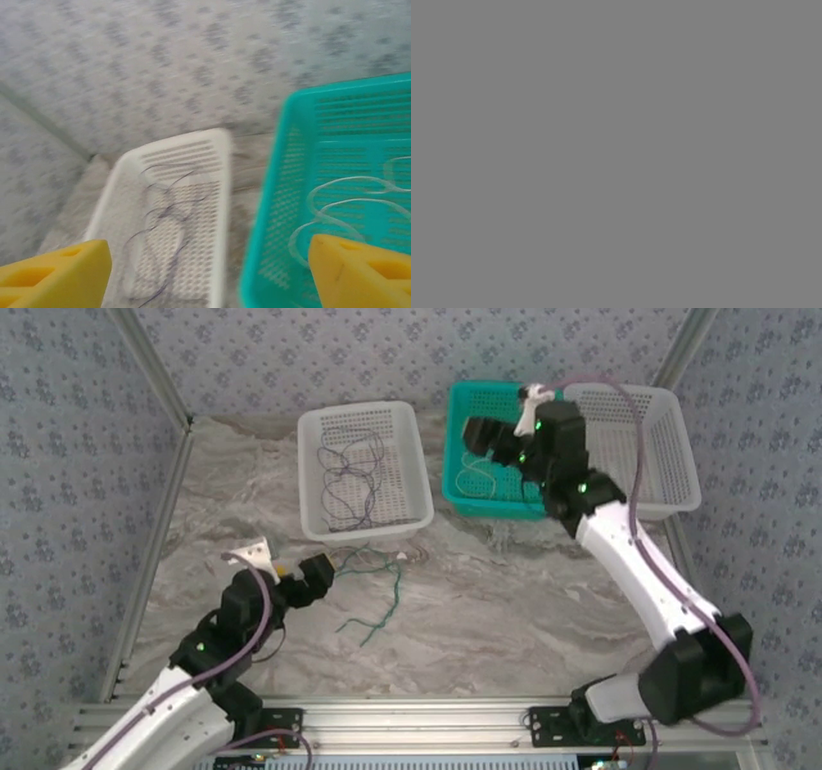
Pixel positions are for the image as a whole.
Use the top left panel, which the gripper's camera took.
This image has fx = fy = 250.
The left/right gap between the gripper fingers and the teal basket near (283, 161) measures 11.3 centimetres right.
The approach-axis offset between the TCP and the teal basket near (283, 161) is 26.0 centimetres.
